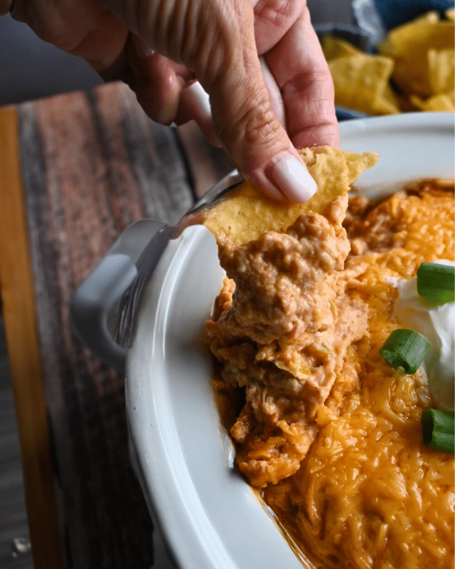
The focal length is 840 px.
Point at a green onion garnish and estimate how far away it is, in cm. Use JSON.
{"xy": [405, 350], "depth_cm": 30.7}
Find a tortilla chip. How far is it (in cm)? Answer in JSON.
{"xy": [279, 214], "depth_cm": 30.9}
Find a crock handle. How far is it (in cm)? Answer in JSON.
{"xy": [109, 293], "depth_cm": 36.9}
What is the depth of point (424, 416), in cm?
30.4
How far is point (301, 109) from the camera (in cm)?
37.0
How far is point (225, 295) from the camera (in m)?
0.342
